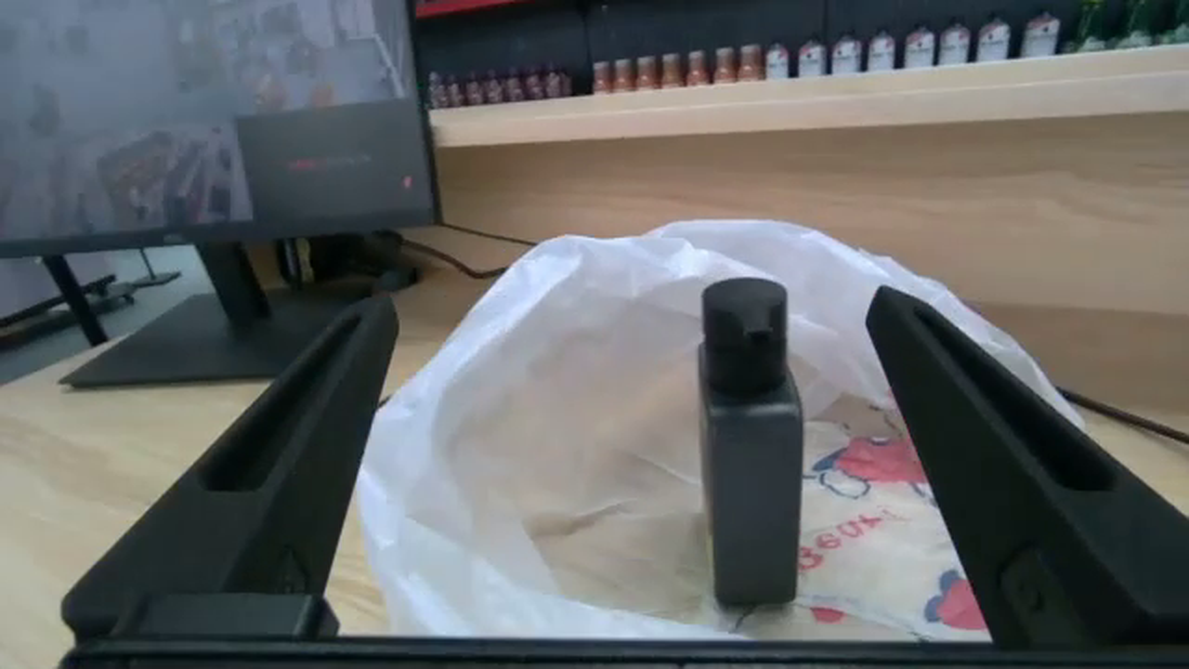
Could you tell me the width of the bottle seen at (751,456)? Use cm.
4 centimetres
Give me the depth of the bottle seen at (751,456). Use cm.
23 centimetres
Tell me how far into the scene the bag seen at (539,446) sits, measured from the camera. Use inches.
12 inches
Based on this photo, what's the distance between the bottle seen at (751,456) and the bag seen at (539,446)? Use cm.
12 centimetres
